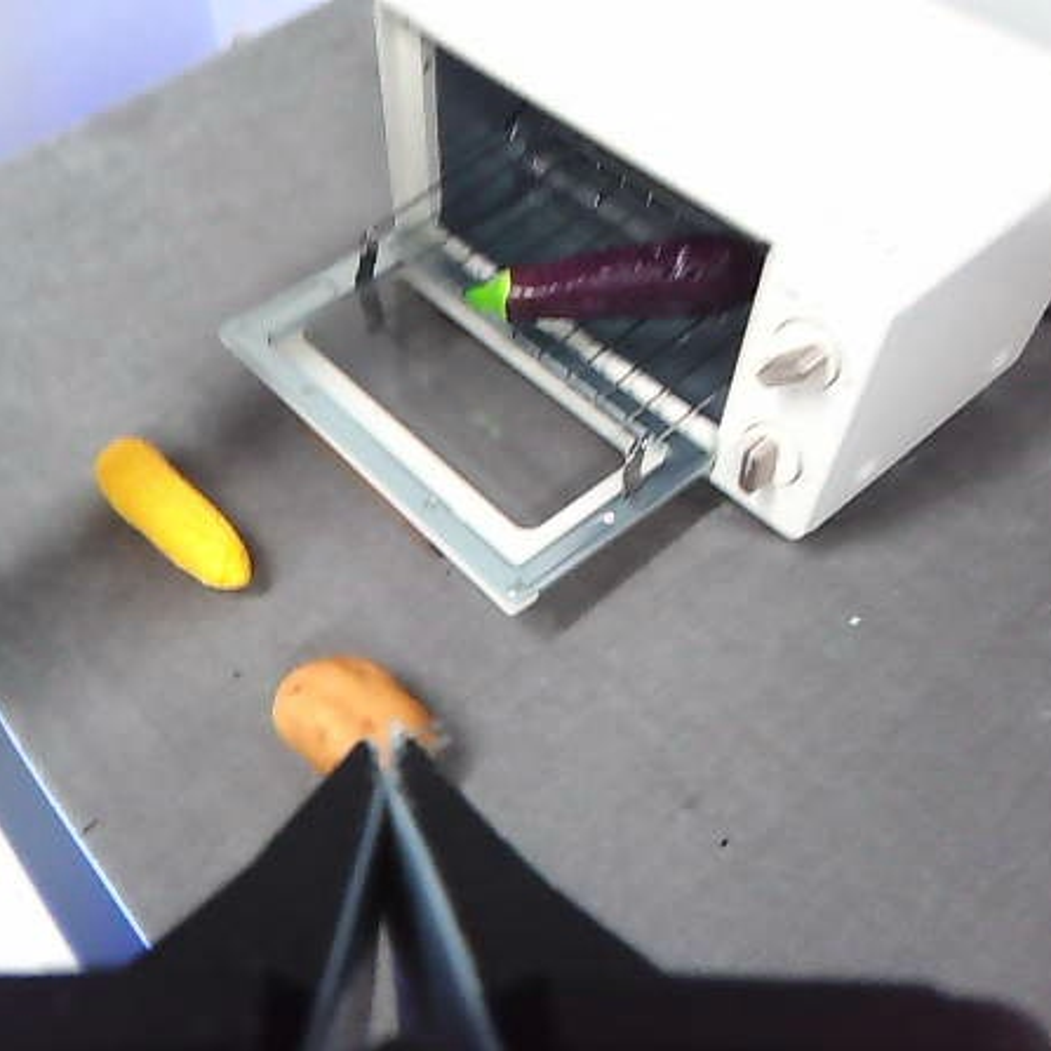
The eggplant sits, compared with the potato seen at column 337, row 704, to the right in the photo.
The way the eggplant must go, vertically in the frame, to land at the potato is down.
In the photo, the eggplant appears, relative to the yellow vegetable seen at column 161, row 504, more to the right.
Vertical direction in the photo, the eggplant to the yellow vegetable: down.
